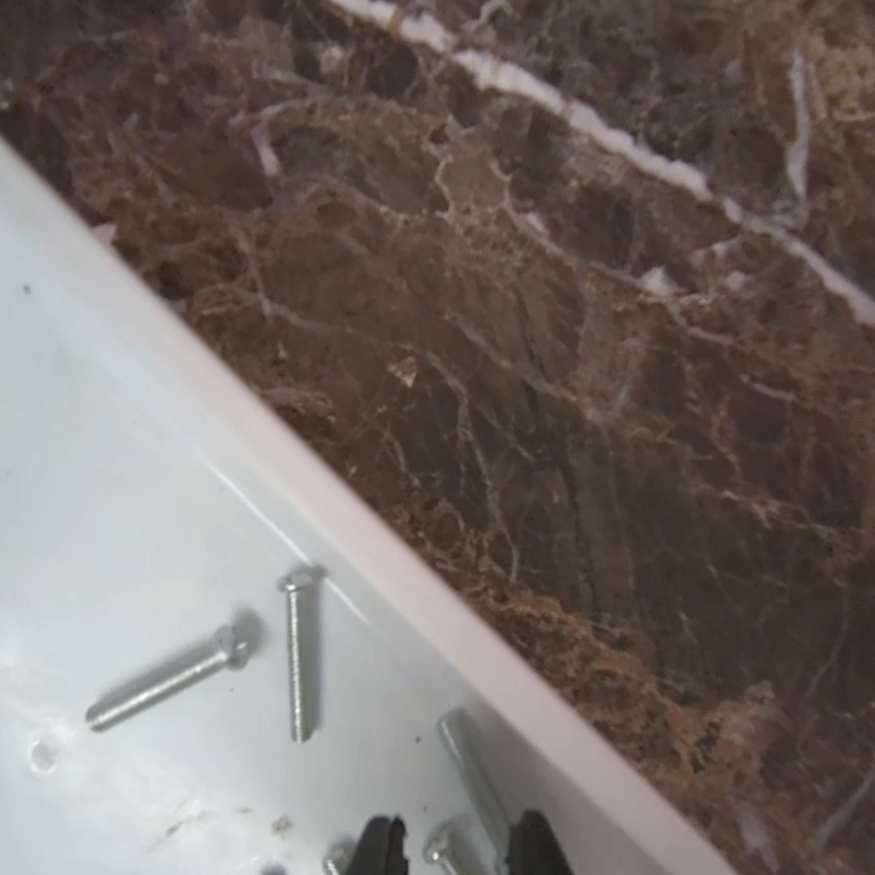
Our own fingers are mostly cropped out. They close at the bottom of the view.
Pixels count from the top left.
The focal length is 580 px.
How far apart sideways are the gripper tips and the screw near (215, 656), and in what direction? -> 5.0 cm to the left
